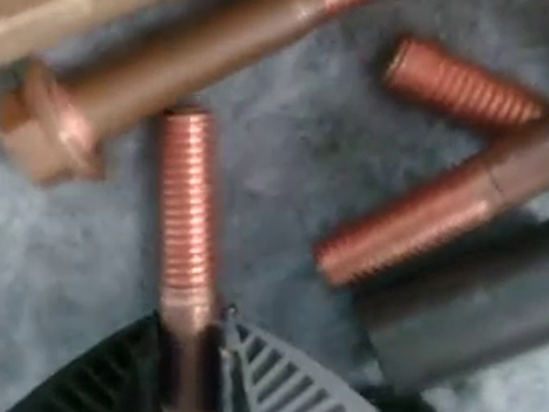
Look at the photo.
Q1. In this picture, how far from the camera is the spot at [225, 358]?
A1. About 11 cm.

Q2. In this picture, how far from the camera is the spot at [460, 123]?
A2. About 11 cm.

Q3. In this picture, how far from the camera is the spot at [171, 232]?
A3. About 12 cm.

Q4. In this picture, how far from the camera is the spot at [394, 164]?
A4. About 12 cm.

